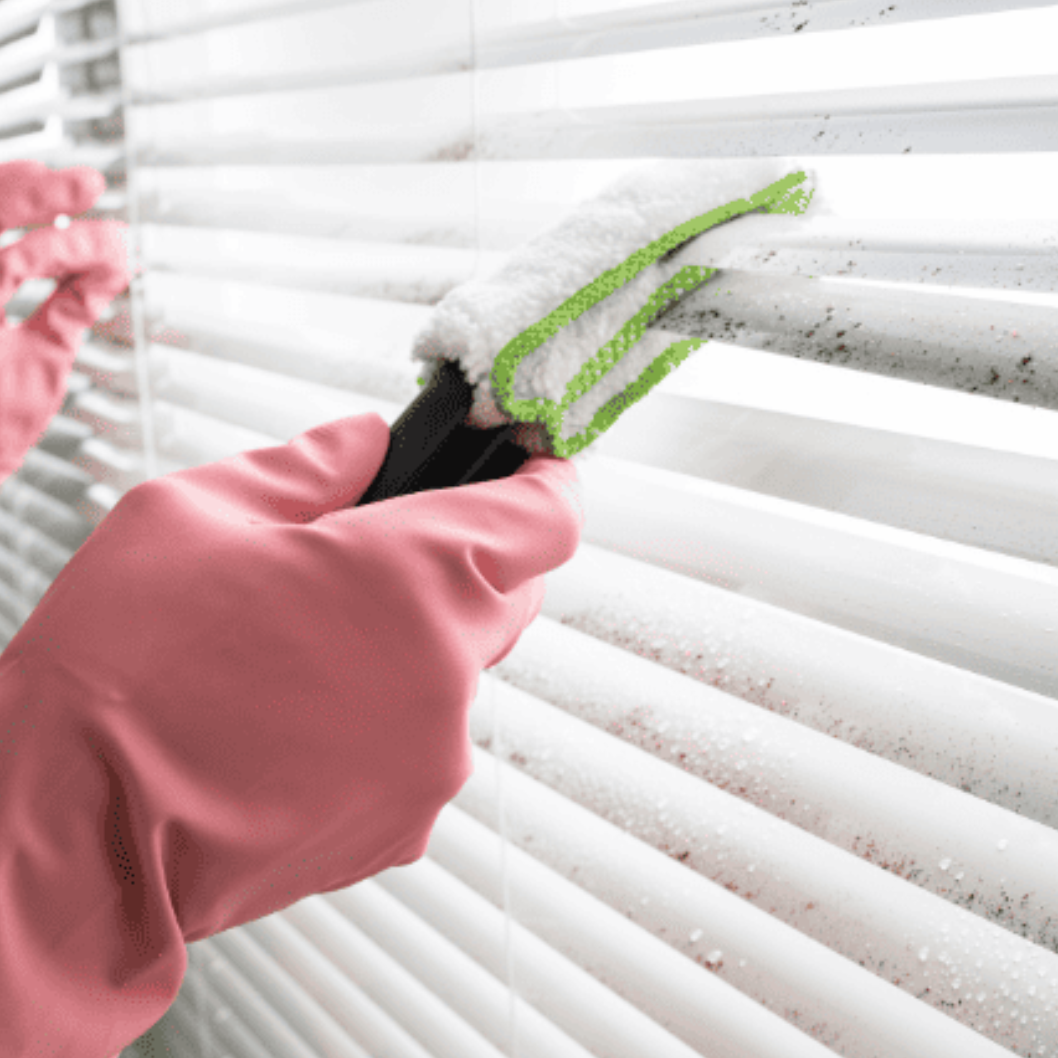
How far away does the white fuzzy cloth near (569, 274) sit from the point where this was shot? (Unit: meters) About 0.24 m
